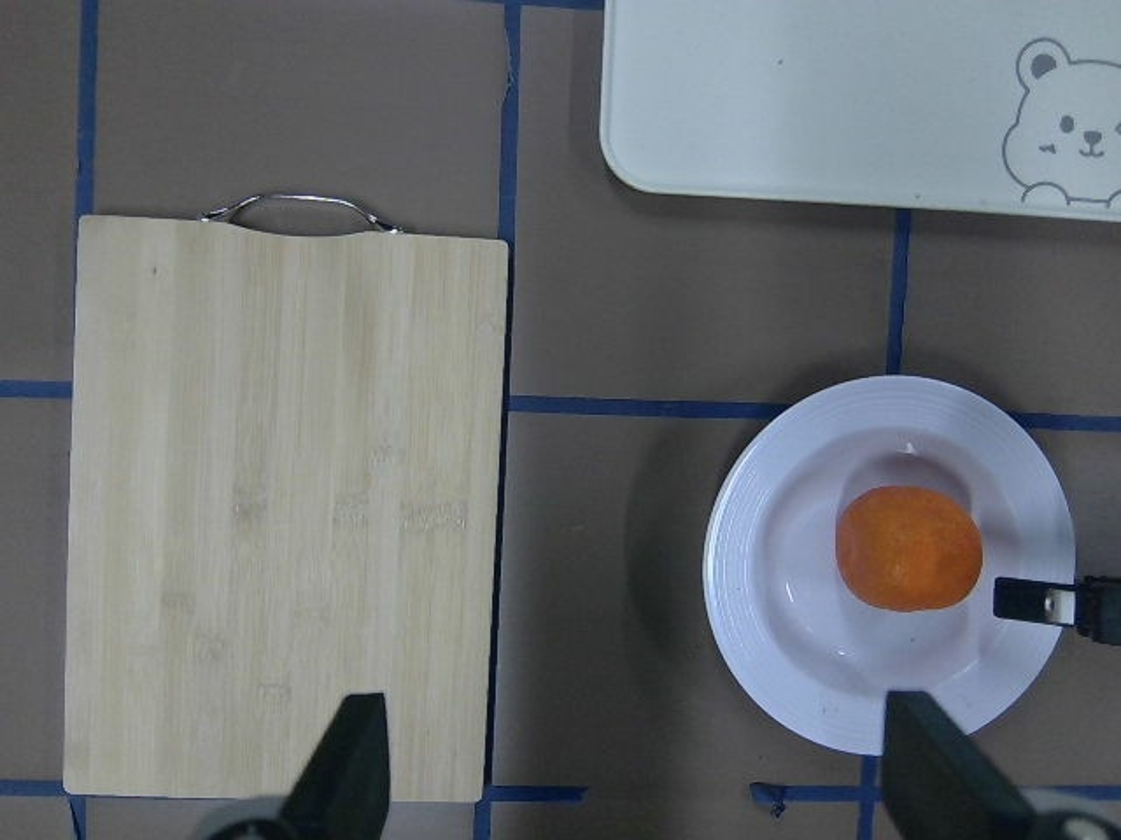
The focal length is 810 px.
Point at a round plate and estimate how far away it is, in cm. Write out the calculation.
Location: (815, 655)
Edge pixels: (706, 604), (1069, 519)
Span in pixels = √((1069 - 706)² + (604 - 519)²) = 373 px
Real span ≈ 22.4 cm
Distance from the camera = focal length × real span / span in pixels = 810 × 22.4 / 373 = 48.6 cm
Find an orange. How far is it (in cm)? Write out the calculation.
Location: (908, 543)
Edge pixels: (909, 487), (909, 609)
Span in pixels = 609 - 487 = 122 px
Real span ≈ 6.8 cm
Distance from the camera = focal length × real span / span in pixels = 810 × 6.8 / 122 = 45.1 cm
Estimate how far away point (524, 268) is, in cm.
48.2
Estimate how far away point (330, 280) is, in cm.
46.4
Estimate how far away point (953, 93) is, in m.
0.488
